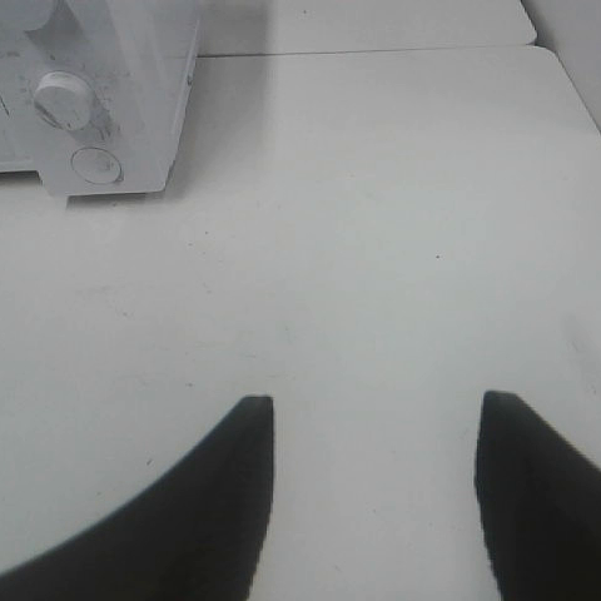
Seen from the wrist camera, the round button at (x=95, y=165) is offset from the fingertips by 0.209 m to the left.
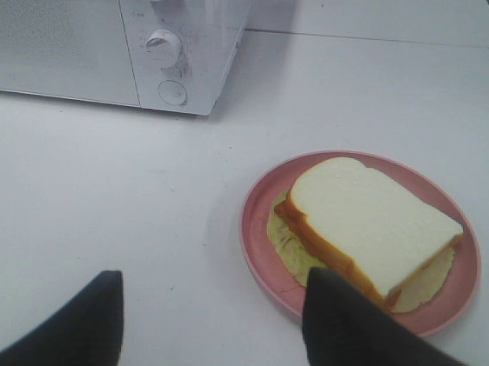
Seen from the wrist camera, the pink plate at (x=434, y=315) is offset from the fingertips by 0.183 m to the right.
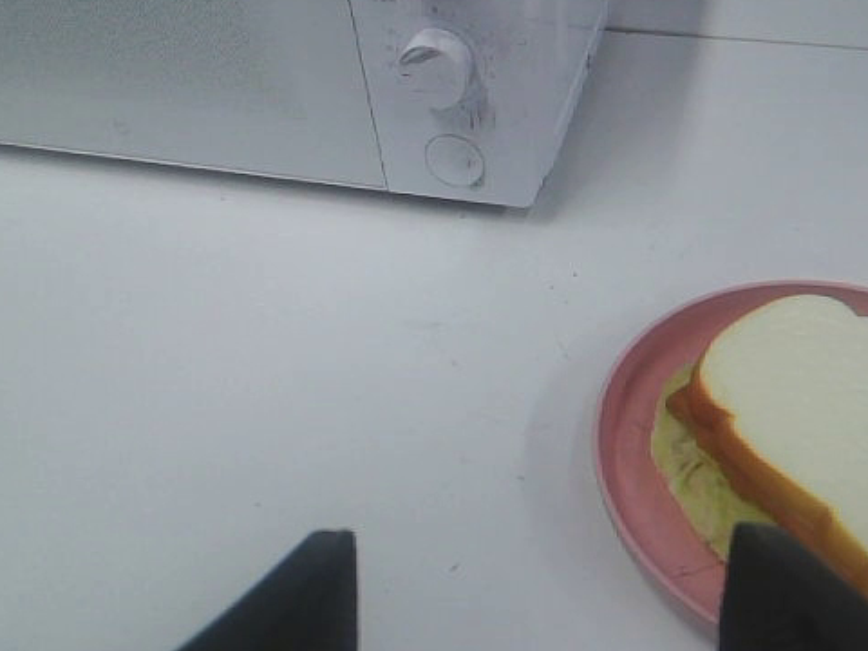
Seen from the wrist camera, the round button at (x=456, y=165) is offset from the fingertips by 0.039 m to the left.
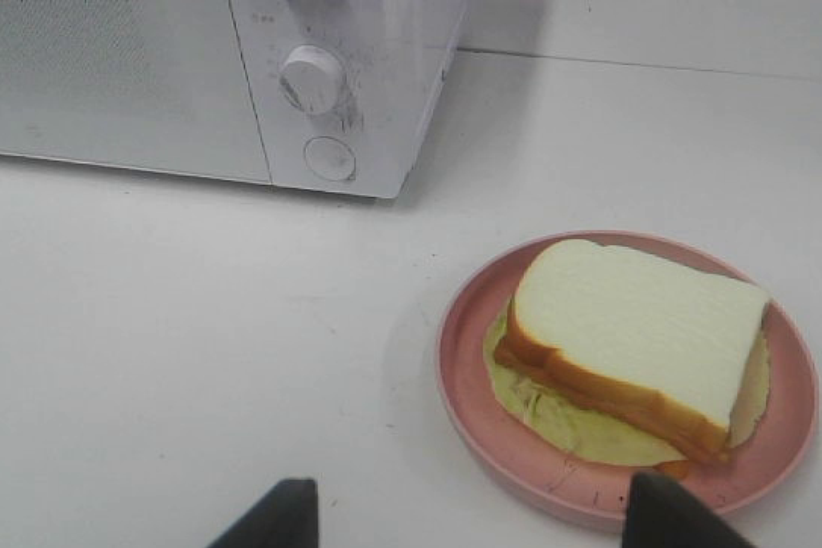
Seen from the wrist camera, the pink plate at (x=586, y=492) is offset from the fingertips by 0.063 m to the right.
